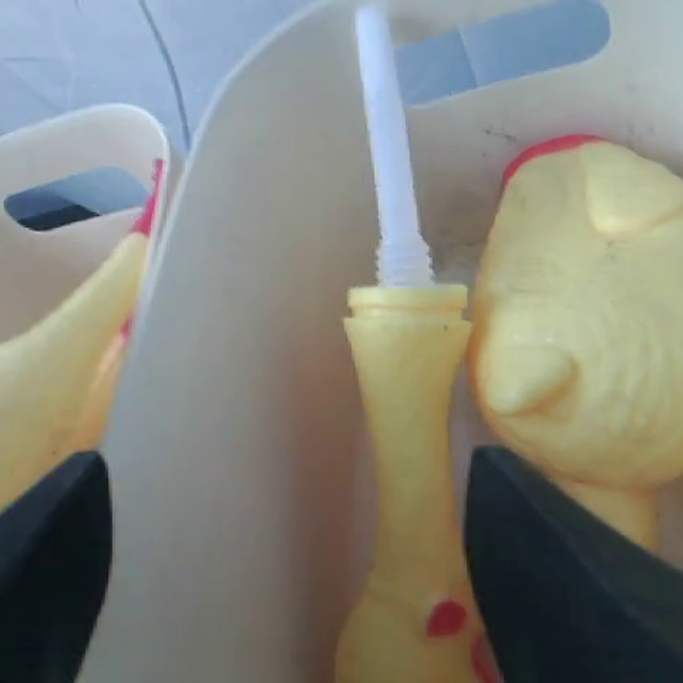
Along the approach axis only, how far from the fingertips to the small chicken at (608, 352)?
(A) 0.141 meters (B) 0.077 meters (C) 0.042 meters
B
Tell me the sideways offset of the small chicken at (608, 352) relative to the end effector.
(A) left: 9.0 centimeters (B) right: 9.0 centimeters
B
